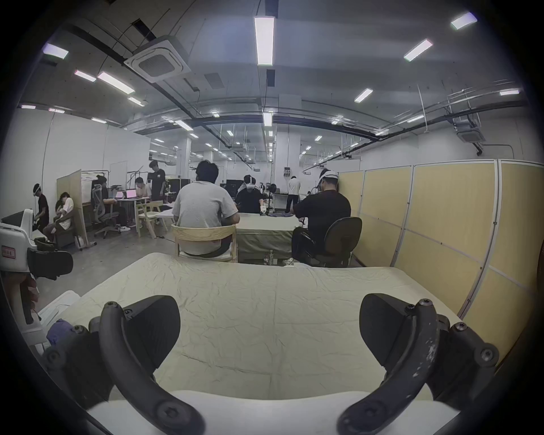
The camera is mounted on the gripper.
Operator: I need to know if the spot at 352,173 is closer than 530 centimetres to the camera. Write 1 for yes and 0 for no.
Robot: 1
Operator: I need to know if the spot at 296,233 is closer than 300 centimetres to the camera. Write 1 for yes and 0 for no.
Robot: 1
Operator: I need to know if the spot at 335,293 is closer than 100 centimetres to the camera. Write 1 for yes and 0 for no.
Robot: 1
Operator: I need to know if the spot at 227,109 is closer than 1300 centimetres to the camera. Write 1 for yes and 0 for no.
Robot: 1
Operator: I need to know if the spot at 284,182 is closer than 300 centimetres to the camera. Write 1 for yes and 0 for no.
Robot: 0
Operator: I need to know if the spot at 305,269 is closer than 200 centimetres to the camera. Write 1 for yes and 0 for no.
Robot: 1
